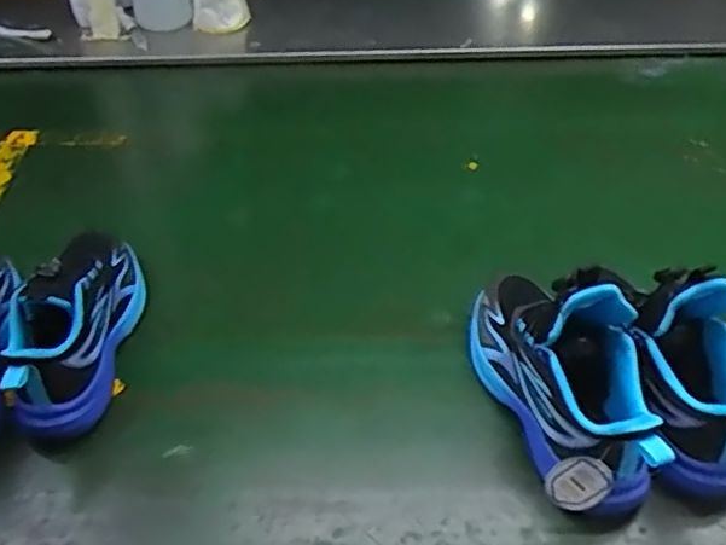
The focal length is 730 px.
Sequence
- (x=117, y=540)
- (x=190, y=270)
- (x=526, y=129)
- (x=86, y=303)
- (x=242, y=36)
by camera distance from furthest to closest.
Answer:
(x=242, y=36)
(x=526, y=129)
(x=190, y=270)
(x=86, y=303)
(x=117, y=540)

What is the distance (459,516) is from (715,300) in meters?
0.27

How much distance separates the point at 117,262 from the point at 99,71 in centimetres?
47.4

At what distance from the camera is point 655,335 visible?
22.91 inches

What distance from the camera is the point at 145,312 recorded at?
0.73 metres

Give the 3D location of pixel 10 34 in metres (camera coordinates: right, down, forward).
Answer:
(-0.552, -0.373, 1.098)

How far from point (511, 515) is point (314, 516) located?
0.16 meters

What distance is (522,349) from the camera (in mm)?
630

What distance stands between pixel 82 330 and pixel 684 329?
1.666ft

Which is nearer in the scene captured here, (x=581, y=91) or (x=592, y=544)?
(x=592, y=544)

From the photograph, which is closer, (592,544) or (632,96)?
(592,544)

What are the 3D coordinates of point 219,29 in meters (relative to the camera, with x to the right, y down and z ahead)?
(-0.231, -0.391, 1.147)

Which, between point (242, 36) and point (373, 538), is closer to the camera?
point (373, 538)

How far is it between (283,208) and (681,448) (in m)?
0.48

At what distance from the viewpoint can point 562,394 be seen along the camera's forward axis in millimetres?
572

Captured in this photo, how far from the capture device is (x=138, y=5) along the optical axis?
3.750 ft

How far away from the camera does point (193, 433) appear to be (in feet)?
2.10

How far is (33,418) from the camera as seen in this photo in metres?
0.59

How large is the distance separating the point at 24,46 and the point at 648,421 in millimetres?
999

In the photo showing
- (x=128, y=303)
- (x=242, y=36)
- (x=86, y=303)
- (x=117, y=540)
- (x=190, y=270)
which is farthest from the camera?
(x=242, y=36)

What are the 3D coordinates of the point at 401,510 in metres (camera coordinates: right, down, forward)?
(0.031, 0.192, 0.596)

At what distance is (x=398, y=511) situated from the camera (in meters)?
0.59

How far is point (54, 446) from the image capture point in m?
0.61
